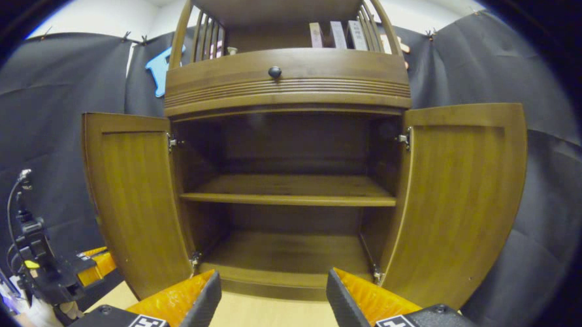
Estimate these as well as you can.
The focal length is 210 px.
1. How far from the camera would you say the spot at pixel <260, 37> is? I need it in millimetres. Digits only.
762
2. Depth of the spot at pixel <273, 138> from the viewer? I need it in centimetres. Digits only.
82.4
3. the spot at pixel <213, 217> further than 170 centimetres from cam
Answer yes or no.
No.
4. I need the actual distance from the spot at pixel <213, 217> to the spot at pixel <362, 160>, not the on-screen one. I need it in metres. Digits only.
0.625
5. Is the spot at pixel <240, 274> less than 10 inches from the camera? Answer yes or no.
No.
